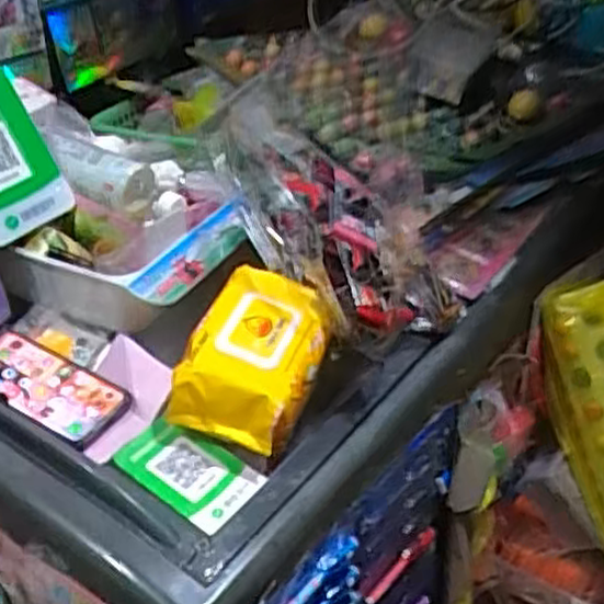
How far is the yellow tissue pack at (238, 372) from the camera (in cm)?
77.4
